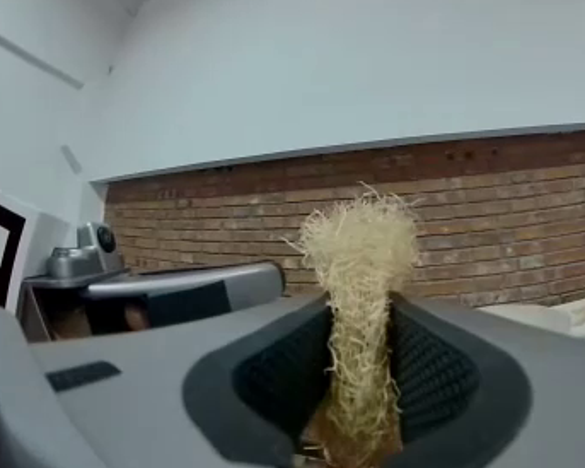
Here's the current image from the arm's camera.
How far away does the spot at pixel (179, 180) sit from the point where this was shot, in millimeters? The depth is 1523 mm.
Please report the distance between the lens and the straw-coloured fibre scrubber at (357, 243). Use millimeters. The camera is 98 mm from the straw-coloured fibre scrubber at (357, 243).
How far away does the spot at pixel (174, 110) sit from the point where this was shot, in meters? That's 1.381 m.
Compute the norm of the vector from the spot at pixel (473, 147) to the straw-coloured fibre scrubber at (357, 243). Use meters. approx 1.080 m
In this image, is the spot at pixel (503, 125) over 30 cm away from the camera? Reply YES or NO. YES
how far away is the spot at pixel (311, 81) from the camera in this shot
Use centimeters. About 101.1 cm.
